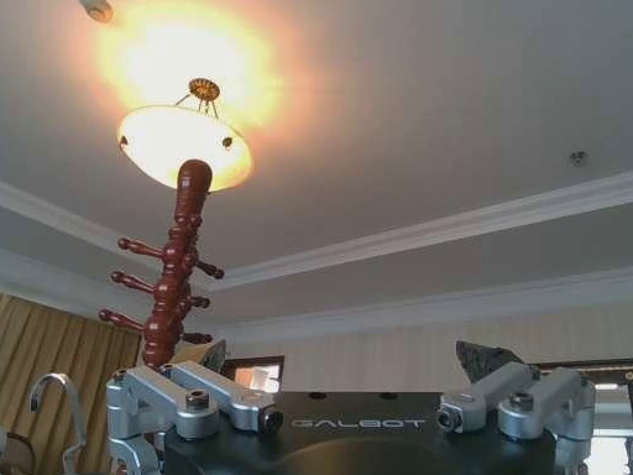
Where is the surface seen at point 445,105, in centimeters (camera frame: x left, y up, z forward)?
(-58.7, 59.9, 219.7)

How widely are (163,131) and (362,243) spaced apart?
1940 millimetres

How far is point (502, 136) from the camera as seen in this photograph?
2.357 meters

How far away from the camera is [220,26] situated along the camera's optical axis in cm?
191.9

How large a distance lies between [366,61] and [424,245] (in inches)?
60.68

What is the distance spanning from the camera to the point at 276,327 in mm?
5266

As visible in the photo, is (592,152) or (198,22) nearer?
(198,22)

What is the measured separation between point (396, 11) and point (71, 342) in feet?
15.862

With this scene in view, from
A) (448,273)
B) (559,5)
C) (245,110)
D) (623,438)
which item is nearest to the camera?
(559,5)

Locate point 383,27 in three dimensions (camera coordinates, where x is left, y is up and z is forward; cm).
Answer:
(-25.8, 80.3, 184.8)

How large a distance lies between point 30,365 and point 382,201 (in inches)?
156.71

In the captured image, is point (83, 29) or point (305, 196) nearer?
point (83, 29)

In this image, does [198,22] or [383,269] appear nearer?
[198,22]

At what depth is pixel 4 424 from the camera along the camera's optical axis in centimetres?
445.6

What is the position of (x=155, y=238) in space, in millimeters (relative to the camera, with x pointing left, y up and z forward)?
(1295, -6, 3887)

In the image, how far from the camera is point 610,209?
2598mm

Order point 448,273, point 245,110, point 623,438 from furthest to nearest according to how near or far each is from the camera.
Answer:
point 448,273
point 623,438
point 245,110

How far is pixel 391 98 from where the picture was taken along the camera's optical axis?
7.187ft

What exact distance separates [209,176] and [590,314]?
3.079 meters

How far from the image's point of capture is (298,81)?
215.1 centimetres

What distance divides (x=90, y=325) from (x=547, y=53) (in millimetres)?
5108

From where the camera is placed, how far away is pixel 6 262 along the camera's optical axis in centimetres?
411.1

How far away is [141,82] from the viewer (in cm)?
225.9
